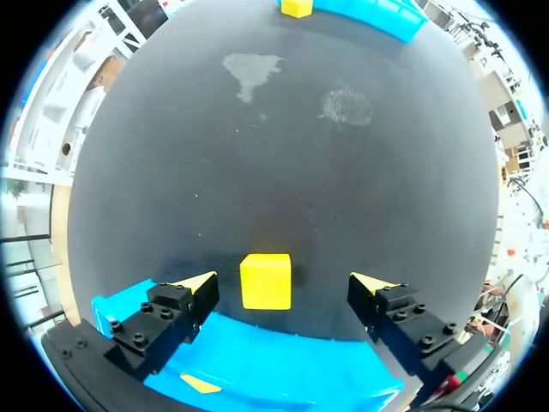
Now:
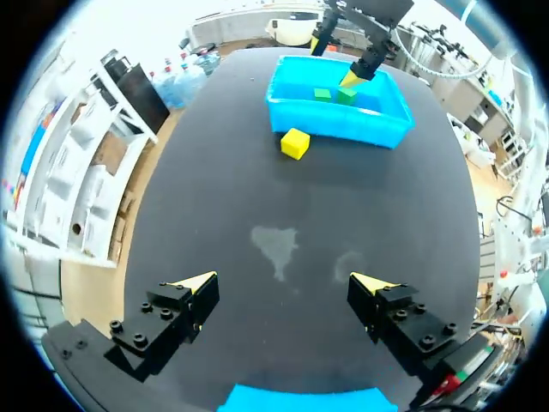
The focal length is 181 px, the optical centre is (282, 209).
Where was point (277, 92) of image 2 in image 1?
out of view
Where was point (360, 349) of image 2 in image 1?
[357, 254]
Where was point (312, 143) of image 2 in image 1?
[316, 13]
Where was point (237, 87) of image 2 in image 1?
out of view
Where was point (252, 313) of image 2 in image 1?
[192, 147]
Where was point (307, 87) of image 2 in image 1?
out of view
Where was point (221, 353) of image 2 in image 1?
[140, 220]
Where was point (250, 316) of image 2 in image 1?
[189, 151]
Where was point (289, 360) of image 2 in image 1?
[229, 245]
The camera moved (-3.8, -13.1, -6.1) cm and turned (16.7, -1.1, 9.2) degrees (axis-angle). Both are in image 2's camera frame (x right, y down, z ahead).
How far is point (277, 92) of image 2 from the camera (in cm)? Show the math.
Match in image 1: out of view, so can't triangulate
Depth ≈ 25.4 cm
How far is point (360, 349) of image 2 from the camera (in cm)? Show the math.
Match in image 1: (357, 254)
Lens distortion: too large to triangulate
Depth ≈ 17.4 cm
